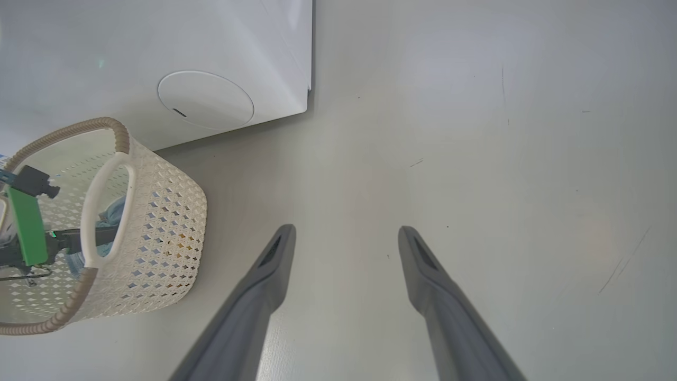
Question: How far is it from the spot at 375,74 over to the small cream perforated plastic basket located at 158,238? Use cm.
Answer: 32.8 cm.

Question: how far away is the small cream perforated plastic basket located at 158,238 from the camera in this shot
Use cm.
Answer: 27.4 cm.

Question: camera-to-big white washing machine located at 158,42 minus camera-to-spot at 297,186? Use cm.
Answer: -10.0 cm.

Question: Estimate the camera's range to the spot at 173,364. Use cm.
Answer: 30.8 cm.

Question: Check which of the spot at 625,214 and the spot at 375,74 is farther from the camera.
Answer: The spot at 375,74.

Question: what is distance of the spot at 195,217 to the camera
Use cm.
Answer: 32.8 cm.

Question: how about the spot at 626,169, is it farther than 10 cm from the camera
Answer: Yes.

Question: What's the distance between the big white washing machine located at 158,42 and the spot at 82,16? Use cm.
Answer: 5.7 cm.

